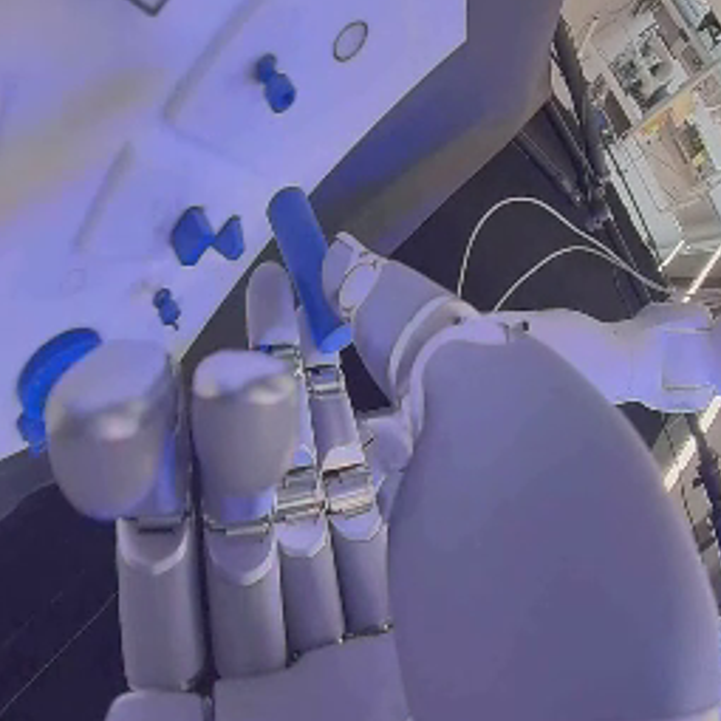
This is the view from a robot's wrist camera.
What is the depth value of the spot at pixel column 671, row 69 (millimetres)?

roughly 2379mm

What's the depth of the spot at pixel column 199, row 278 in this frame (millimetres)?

roughly 277mm

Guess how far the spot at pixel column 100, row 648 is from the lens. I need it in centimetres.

roughly 56.4cm

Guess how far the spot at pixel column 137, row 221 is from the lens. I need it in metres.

roughly 0.183m

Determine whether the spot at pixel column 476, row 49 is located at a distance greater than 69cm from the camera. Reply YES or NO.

NO

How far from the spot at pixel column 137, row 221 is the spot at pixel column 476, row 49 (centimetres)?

roughly 28.1cm

